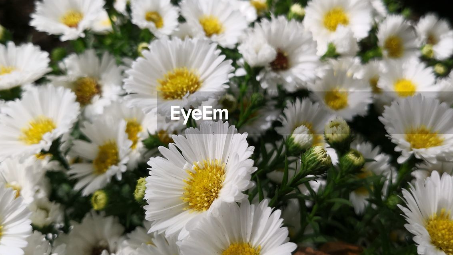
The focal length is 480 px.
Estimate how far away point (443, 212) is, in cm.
12.5
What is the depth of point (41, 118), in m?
0.154
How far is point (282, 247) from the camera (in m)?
0.105
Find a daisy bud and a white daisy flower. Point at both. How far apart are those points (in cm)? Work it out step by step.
Daisy bud: pixel (316, 160), depth ≈ 11.8 cm
White daisy flower: pixel (197, 176), depth ≈ 11.9 cm
Gap in the image plane ≈ 3.0 cm
Depth gap = 11.9 - 11.8 = 0.1 cm
Total distance = sqrt(gap in the image plane^2 + depth gap^2) = sqrt(3.0^2 + 0.1^2) = 3.0 cm
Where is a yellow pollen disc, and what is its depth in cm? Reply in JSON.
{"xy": [204, 184], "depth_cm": 11.7}
